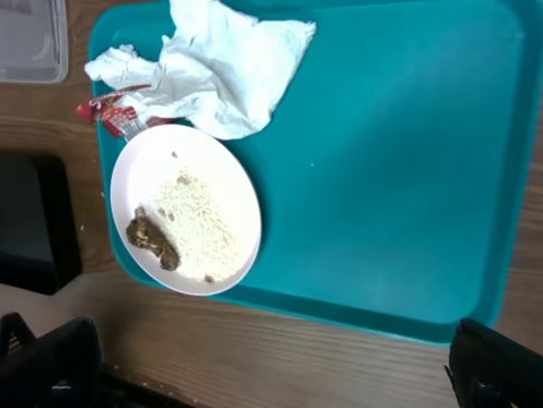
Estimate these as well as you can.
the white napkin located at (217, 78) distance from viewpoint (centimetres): 33
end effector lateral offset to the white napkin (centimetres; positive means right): -5
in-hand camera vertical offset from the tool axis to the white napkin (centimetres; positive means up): 4
